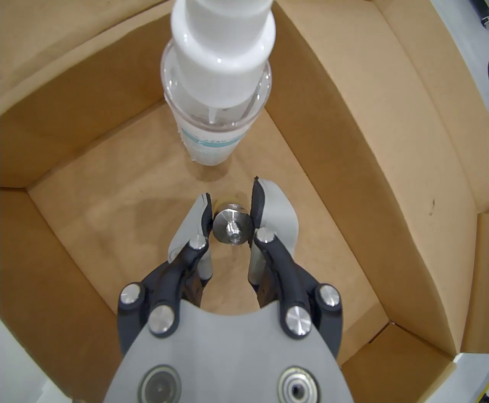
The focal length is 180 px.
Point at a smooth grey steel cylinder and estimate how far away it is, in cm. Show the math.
Position in the image: (231, 226)
Edges: (213, 220), (252, 227)
Size in pixels = √((252 − 213)² + (227 − 220)²) = 40 px
Real size ≈ 2.3 cm
Depth = focal length × real size / size in pixels = 180 × 2.3 / 40 = 10.3 cm
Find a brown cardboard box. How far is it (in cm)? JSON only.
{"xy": [350, 133], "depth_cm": 11.0}
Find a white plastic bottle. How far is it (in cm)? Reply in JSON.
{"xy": [216, 74], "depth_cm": 4.6}
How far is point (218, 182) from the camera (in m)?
0.159
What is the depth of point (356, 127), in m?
0.104
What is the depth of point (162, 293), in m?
0.064
